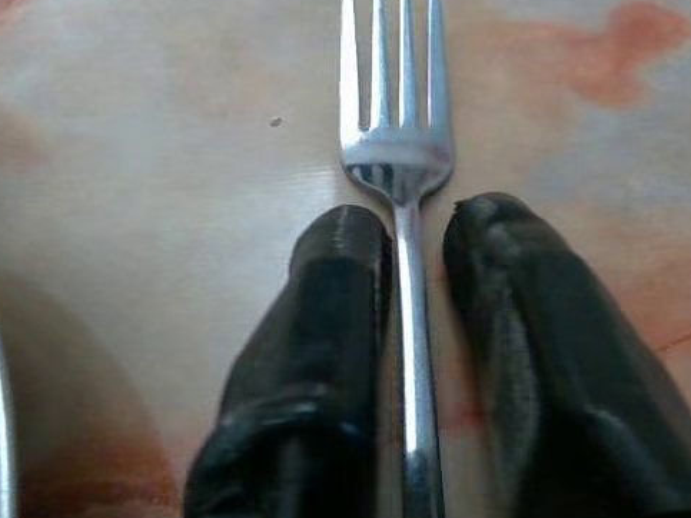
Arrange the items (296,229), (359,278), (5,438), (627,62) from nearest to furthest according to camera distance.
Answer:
1. (5,438)
2. (359,278)
3. (296,229)
4. (627,62)

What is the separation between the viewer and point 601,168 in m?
0.117

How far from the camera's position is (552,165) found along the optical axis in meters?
0.117

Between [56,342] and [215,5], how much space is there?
0.305 ft

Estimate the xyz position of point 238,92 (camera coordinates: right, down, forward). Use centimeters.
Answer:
(-2.4, -3.7, 12.9)

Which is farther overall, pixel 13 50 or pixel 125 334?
pixel 13 50

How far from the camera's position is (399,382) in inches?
3.58

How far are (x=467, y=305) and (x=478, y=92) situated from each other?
0.056m

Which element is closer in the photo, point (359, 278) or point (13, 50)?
point (359, 278)

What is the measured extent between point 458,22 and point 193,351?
10.0 cm

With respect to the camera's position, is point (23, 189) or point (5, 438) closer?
point (5, 438)

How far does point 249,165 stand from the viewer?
118 millimetres

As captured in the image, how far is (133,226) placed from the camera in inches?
4.33

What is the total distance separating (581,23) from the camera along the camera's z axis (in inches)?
5.55

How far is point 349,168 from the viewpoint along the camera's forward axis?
0.375ft

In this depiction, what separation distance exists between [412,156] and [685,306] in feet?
0.184

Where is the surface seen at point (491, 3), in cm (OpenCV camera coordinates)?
(3.6, -6.3, 14.5)

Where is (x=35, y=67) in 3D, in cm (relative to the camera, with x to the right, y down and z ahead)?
(-7.2, -4.4, 13.5)

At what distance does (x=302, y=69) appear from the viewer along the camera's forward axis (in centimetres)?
13.2

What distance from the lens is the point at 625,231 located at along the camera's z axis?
0.108 metres

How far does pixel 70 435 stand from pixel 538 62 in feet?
0.402

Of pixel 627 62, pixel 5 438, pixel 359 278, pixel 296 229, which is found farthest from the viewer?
pixel 627 62

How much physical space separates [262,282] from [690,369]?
0.240 feet
